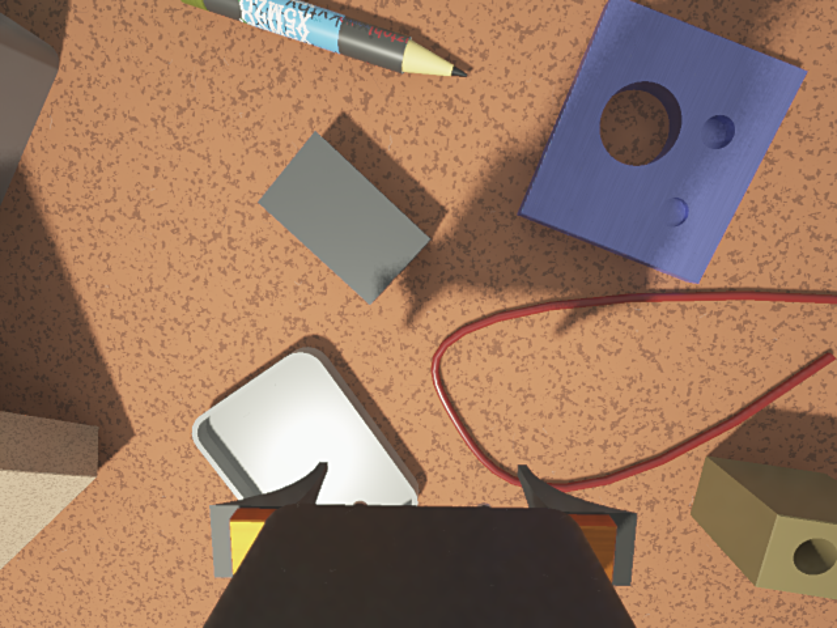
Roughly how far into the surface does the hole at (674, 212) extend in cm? About 0.3 cm.
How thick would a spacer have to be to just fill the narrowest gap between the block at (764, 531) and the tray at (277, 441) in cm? About 15.3 cm.
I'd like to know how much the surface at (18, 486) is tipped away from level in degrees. About 47°.
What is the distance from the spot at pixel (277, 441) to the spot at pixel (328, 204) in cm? About 13.7 cm.
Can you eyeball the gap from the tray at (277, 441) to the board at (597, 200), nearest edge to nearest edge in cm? About 12.7 cm.
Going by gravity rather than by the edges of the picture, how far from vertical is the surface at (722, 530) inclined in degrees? About 0°.
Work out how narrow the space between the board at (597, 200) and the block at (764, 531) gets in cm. About 9.7 cm.
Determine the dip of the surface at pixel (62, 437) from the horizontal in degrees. About 90°.
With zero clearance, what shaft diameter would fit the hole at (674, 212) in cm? About 1.4 cm.
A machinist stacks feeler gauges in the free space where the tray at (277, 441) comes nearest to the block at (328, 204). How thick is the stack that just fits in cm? About 4.3 cm.
